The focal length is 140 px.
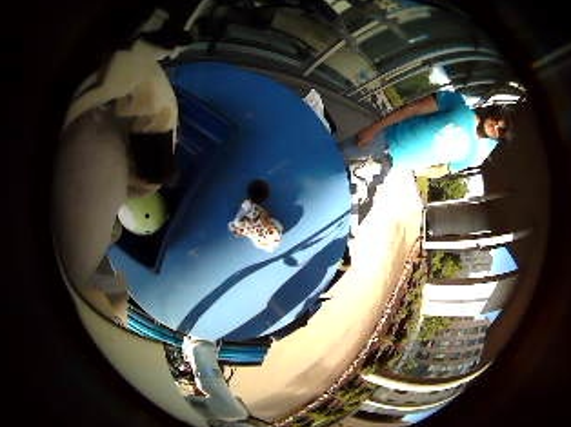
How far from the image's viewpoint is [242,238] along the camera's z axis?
0.405 m

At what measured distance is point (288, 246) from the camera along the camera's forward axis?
0.490m

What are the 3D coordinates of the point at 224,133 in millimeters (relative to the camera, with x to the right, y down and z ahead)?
(-173, -213, 323)

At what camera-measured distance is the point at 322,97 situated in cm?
161.5

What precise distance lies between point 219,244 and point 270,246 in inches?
5.67

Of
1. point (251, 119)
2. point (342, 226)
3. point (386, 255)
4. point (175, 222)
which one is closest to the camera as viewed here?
point (175, 222)

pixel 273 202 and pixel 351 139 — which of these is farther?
pixel 351 139

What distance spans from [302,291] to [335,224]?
331 millimetres

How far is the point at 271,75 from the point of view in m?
1.037

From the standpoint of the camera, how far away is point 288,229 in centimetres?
49.0

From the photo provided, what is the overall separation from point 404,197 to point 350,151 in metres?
4.937

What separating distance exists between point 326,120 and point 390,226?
3251 mm

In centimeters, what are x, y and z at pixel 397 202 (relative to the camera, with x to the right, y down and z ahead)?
(339.0, -23.7, 336.9)

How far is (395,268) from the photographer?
328.8cm

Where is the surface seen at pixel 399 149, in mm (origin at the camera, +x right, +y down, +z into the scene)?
(619, -332, 542)

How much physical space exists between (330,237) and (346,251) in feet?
3.215

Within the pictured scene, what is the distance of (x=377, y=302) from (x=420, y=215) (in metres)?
5.964

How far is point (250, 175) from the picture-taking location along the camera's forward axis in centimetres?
41.5

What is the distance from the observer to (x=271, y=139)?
1.482 feet

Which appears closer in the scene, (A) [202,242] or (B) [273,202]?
(A) [202,242]

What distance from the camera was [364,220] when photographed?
7.127 feet

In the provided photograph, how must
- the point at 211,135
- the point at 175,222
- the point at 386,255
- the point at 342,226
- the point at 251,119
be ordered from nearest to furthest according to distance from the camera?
the point at 175,222 < the point at 211,135 < the point at 251,119 < the point at 342,226 < the point at 386,255

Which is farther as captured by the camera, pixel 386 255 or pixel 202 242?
pixel 386 255
